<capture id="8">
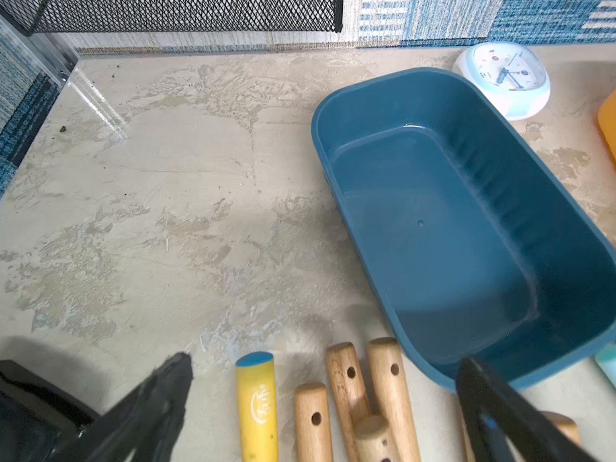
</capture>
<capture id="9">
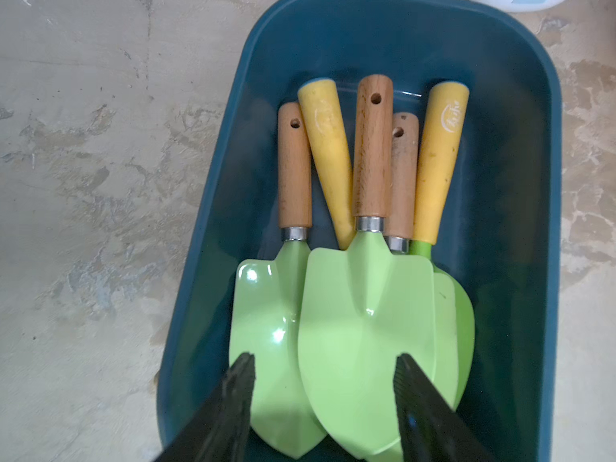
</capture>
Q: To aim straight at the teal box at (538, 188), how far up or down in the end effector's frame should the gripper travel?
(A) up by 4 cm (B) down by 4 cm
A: A
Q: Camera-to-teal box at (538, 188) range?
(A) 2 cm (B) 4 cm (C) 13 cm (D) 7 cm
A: C
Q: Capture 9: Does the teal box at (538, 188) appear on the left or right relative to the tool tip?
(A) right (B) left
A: A
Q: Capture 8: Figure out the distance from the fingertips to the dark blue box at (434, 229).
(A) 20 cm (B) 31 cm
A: A
